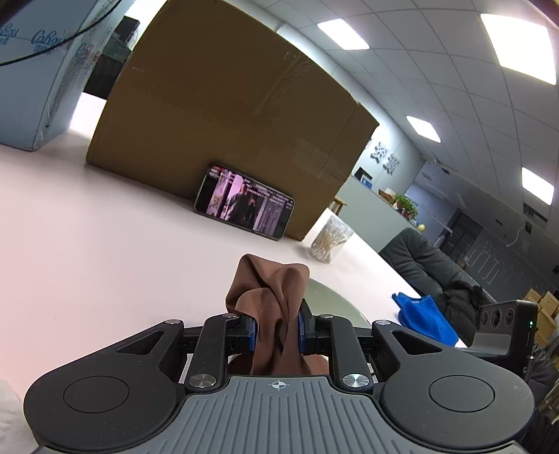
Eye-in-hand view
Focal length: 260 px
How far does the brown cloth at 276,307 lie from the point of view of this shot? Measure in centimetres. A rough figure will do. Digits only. 12
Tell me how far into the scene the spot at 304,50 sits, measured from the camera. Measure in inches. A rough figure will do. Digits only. 136
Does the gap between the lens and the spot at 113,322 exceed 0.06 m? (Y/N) Y.
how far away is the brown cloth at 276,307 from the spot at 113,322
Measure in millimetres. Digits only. 114
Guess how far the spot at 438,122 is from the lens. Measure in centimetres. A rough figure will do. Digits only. 339
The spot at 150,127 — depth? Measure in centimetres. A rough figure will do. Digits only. 30
